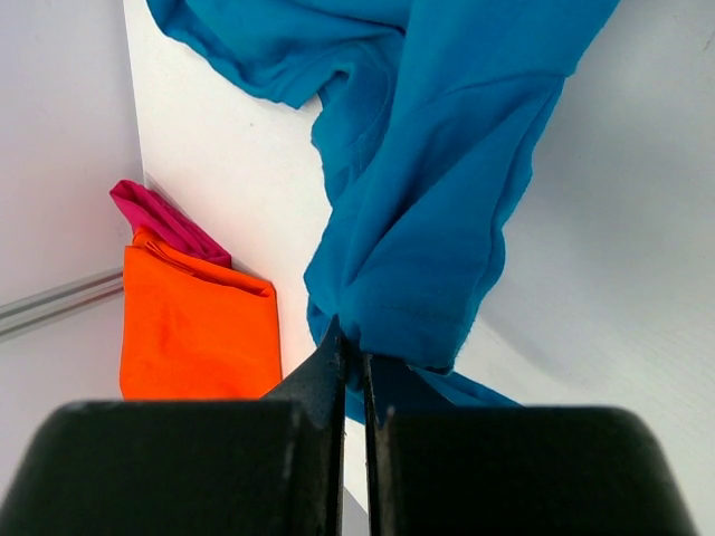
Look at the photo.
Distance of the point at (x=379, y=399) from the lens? around 7.8 centimetres
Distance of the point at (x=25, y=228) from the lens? around 50.4 centimetres
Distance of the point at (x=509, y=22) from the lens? around 14.6 centimetres
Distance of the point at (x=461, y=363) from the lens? around 27.3 centimetres
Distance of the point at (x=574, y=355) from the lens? around 21.5 centimetres
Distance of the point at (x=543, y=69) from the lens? around 15.4 centimetres
